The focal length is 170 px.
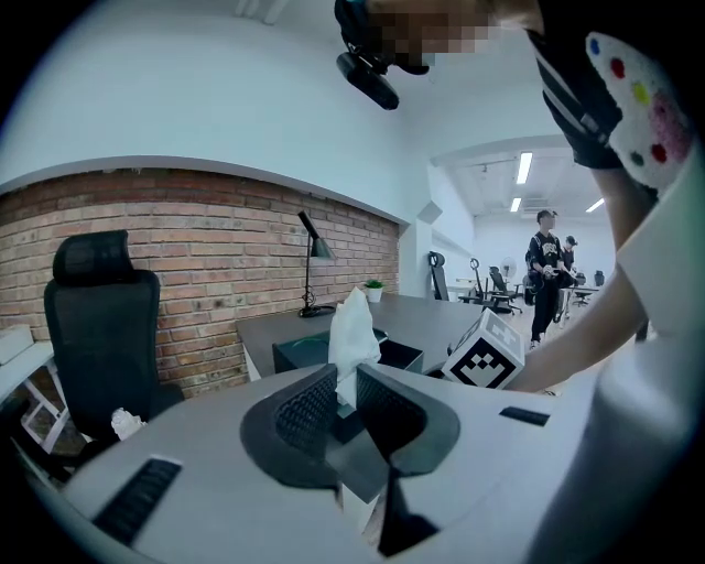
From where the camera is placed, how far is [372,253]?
55.12 inches

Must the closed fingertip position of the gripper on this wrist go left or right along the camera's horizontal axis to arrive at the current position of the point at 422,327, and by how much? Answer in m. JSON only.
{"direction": "right", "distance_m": 0.289}

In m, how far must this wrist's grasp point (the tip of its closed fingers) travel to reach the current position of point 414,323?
0.675

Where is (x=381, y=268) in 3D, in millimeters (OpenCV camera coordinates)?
(278, -125, 1508)

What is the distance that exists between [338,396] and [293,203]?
98.6 centimetres

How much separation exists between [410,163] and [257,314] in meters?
1.978

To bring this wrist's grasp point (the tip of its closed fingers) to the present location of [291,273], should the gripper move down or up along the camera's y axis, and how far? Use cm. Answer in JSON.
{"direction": "up", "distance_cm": 9.8}

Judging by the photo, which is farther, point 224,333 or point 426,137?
point 426,137

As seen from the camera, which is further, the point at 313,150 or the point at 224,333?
the point at 313,150

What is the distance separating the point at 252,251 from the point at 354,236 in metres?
0.730

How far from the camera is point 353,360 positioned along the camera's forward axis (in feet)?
0.352

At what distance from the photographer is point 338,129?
0.869 metres

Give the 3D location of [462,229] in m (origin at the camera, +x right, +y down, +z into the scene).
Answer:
(2.765, -1.305, 3.594)

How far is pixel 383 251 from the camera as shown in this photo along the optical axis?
1513 millimetres

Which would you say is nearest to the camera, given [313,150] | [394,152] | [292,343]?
[292,343]

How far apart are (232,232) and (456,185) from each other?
4.643 meters

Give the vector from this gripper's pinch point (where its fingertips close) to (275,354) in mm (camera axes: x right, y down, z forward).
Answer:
(-174, 107, 219)

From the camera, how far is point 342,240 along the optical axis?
45.19 inches

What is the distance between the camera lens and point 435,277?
1.589m

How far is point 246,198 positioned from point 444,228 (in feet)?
9.186

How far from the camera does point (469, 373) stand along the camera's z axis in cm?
14.6

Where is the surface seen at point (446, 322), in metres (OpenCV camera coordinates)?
(0.446, 0.191, 0.703)

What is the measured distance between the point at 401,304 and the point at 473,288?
5.549 ft

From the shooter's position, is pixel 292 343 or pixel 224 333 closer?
pixel 292 343

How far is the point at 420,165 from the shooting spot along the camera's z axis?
57.19 inches

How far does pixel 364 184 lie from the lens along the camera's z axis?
107.4 centimetres

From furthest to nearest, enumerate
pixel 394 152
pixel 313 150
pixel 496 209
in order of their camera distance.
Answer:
pixel 496 209 > pixel 394 152 > pixel 313 150
